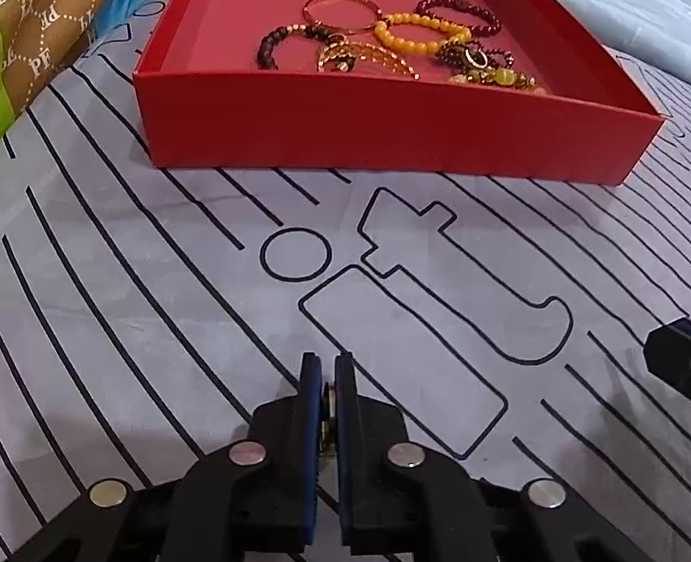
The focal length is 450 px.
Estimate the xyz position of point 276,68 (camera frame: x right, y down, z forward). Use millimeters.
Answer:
(-36, -113, 220)

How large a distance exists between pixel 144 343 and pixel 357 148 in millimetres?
112

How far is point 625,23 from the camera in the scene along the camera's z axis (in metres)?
0.32

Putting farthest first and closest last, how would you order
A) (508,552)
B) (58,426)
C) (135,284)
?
1. (135,284)
2. (58,426)
3. (508,552)

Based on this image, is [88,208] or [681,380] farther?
[88,208]

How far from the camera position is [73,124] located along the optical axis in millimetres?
185

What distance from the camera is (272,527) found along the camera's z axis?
0.07 metres

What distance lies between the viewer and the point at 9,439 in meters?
0.11

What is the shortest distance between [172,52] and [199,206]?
3.32 inches

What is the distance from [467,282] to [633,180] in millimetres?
147

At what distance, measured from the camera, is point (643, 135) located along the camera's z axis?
182mm

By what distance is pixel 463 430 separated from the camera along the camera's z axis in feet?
0.46

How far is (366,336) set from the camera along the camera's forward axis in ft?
0.50

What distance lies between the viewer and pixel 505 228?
0.19 m

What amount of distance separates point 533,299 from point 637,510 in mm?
96

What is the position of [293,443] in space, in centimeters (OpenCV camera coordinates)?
(-1.0, 3.3, 8.7)

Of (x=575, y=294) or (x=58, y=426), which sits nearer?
(x=58, y=426)

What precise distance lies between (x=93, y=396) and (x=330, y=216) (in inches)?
4.35

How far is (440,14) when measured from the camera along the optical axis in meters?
0.30

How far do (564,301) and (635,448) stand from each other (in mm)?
68

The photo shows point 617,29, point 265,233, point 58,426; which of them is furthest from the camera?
point 617,29

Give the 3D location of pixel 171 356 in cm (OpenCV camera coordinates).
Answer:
(-5.6, 2.5, 13.8)

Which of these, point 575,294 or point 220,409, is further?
point 575,294
